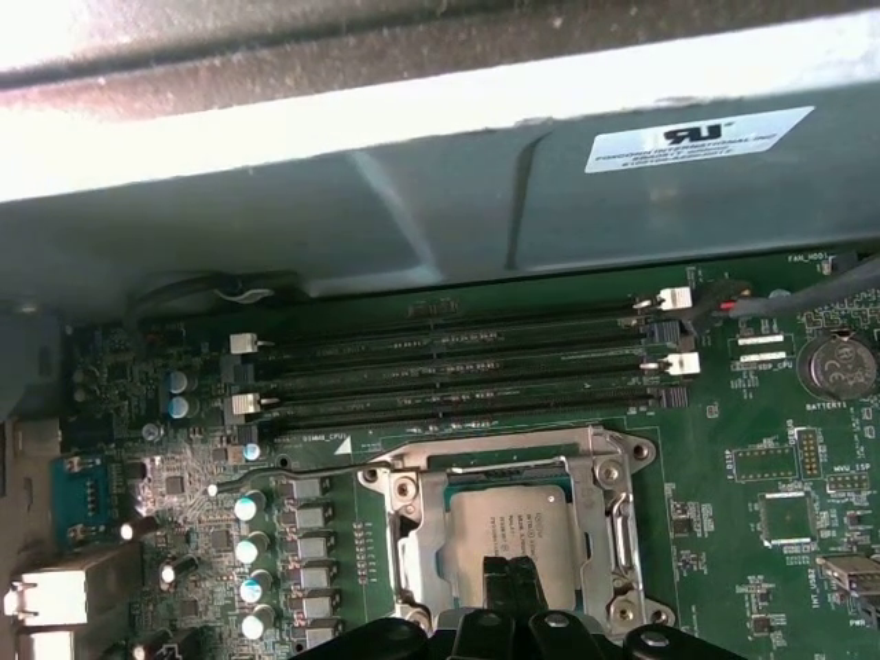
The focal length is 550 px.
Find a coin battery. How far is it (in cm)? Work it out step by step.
Location: (836, 365)
Edges: (831, 333), (844, 401)
Size in pixels = √((844 - 831)² + (401 - 333)²) = 69 px
Physical size ≈ 2.2 cm
Depth = focal length · physical size / size in pixels = 550 · 2.2 / 69 = 17.5 cm
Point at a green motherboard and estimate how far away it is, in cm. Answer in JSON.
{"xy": [770, 466], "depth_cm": 18.2}
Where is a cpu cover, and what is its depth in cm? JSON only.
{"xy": [612, 536], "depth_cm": 18.1}
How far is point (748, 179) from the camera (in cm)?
10.6
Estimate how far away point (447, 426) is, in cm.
19.2
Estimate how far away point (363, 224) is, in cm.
12.7
